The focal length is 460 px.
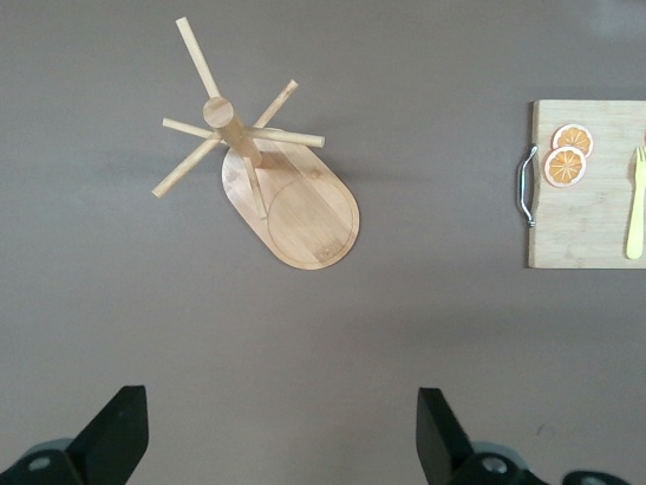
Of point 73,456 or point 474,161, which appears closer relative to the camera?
point 73,456

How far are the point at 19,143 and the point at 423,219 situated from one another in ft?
1.903

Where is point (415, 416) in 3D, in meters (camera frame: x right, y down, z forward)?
(0.136, 0.257, 0.677)

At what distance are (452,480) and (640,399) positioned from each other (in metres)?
0.759

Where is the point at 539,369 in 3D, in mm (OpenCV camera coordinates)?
(320, 188, 683)

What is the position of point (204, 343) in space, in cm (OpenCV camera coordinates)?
(-17.0, 14.5, 65.4)

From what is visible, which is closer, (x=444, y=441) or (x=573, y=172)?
(x=444, y=441)

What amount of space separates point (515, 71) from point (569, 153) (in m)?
0.139

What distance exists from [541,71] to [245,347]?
58.1cm

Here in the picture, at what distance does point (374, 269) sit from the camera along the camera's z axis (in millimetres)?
662

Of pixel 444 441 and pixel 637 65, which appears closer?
pixel 444 441

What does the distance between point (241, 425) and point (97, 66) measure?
54.9cm

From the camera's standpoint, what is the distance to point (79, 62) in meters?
0.624

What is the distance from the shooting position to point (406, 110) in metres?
0.652

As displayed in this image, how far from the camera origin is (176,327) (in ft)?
2.136

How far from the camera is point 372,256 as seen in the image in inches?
26.00

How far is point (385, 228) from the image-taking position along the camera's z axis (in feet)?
2.164

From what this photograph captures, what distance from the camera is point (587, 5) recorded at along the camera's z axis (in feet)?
2.157

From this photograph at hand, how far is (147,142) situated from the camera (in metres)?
0.635

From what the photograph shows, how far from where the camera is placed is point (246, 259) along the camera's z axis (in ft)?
2.136

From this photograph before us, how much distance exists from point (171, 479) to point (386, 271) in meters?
0.438
